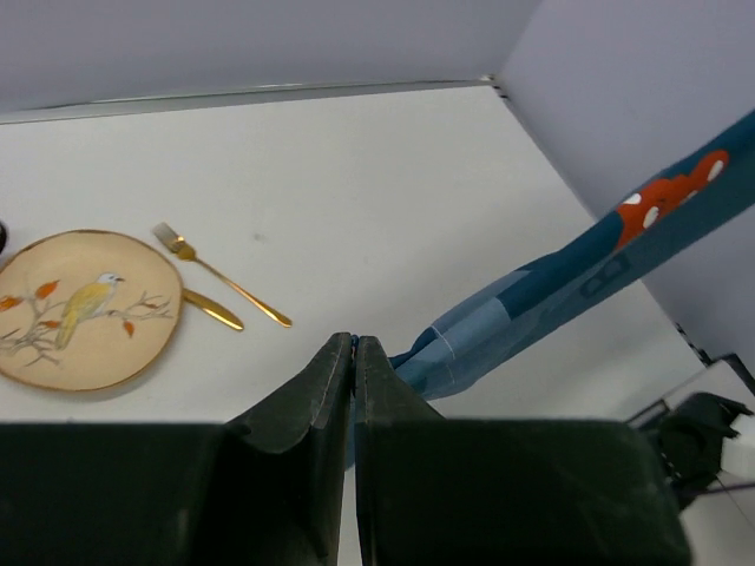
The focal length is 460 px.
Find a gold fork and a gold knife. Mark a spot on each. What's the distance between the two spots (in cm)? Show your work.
Gold fork: at (166, 235), depth ≈ 59.2 cm
Gold knife: at (205, 303), depth ≈ 56.3 cm
Difference in the image plane ≈ 10.7 cm
Depth difference = 59.2 - 56.3 = 2.9 cm
Distance = √(difference in the image plane² + depth difference²) = √(10.7² + 2.9²) = 11.1 cm
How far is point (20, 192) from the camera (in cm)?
56.3
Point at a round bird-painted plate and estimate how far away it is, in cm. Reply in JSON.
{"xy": [90, 297], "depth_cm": 52.1}
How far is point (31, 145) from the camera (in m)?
0.60
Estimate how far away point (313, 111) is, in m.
0.79
